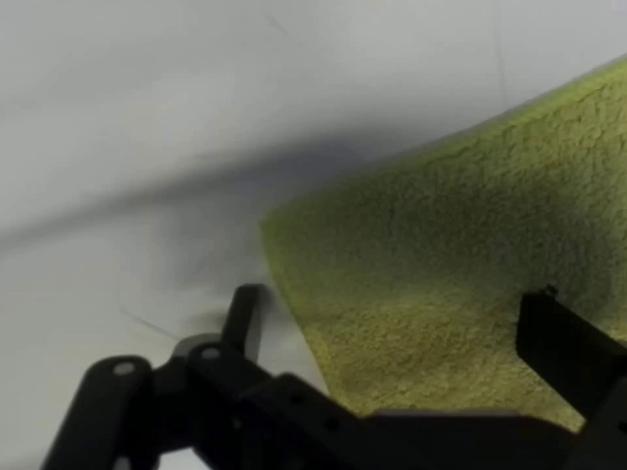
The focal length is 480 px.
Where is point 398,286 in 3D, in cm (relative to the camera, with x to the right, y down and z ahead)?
(2.7, 1.7, 15.5)

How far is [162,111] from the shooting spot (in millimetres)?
143

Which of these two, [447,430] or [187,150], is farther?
[187,150]

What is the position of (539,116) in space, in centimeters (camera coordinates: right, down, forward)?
(6.7, -3.5, 14.4)

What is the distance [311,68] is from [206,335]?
90 mm

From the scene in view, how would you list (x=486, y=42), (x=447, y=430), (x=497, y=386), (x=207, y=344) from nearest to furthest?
(x=447, y=430), (x=207, y=344), (x=486, y=42), (x=497, y=386)

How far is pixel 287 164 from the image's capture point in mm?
147

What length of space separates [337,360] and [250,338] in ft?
0.14

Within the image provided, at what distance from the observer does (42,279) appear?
153mm

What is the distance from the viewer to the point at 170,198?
148 mm

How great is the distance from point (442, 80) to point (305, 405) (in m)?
0.10

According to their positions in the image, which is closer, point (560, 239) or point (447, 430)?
point (447, 430)

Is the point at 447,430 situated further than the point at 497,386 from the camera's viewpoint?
No

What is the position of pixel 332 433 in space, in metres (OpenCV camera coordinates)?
(0.003, 0.034, 0.081)

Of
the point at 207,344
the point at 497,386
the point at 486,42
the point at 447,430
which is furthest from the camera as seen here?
the point at 497,386

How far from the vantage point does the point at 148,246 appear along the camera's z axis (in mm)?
151

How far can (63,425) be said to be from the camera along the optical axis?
0.09 meters

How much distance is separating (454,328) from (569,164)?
6.1cm

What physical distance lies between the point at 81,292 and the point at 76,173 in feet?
0.13

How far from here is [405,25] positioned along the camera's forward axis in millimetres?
139

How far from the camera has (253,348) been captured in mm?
135

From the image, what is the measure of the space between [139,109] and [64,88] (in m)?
0.02

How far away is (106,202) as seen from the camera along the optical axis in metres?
0.15
